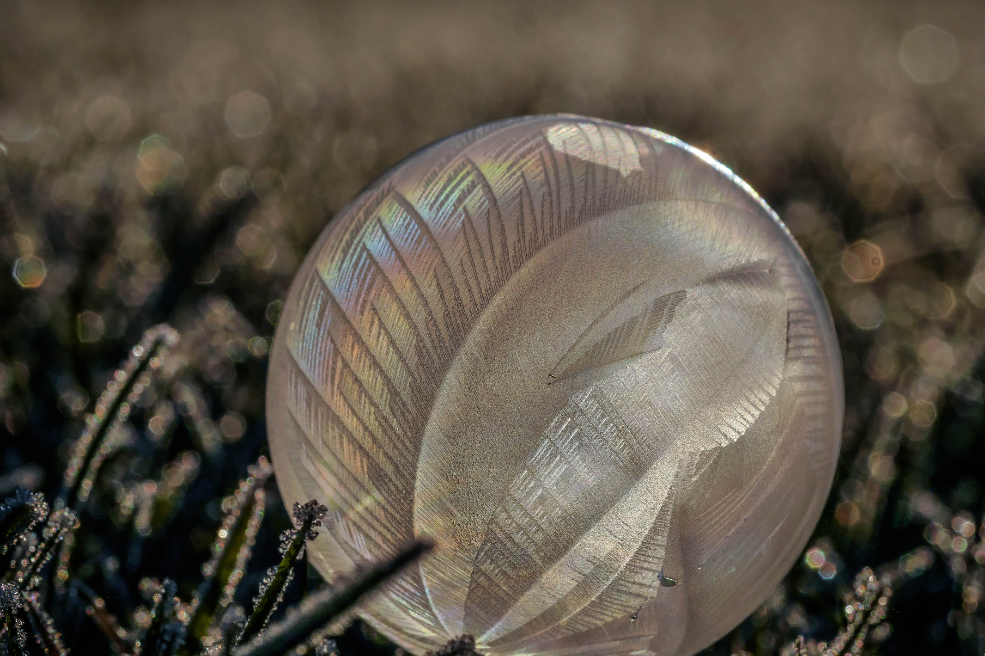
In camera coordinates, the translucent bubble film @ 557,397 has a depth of 13.0 centimeters.
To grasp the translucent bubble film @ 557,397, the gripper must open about 5.0 centimeters.
